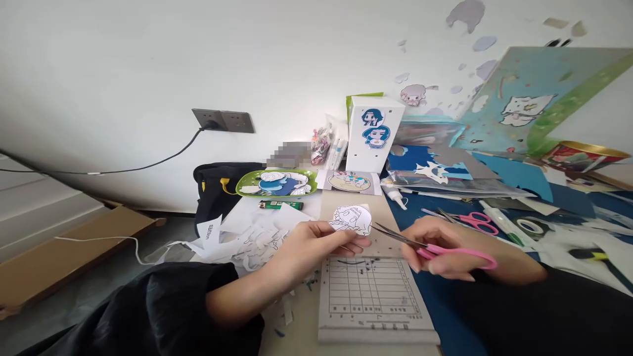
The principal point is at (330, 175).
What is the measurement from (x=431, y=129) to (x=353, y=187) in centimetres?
32.0

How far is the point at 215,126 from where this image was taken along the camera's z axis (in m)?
0.520

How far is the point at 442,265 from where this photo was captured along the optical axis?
0.127 metres

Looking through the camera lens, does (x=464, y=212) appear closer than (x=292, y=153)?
Yes

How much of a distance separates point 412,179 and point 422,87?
1.131ft

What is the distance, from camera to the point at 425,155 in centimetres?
37.5

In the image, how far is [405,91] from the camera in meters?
0.428

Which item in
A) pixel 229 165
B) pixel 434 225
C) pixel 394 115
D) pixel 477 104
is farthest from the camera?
pixel 229 165

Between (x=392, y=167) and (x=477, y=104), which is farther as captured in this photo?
(x=477, y=104)

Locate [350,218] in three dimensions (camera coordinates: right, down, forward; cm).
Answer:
(2.6, 7.3, 20.0)

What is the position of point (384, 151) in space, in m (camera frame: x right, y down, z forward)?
(0.123, -0.075, 0.357)

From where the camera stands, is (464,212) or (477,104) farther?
(477,104)

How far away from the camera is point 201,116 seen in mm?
505

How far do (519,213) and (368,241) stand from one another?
0.368 metres

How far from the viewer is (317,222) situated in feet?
0.645

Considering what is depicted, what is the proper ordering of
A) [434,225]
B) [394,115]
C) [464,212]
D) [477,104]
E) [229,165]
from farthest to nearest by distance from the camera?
[229,165]
[477,104]
[464,212]
[394,115]
[434,225]

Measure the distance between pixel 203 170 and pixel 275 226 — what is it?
520 mm

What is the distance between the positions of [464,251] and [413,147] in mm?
341

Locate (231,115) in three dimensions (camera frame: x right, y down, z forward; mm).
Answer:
(-316, -255, 500)

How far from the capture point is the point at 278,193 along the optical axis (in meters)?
0.334

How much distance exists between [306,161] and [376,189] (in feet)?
0.821

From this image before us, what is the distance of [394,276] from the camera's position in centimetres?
21.2

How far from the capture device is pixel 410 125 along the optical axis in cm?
42.5
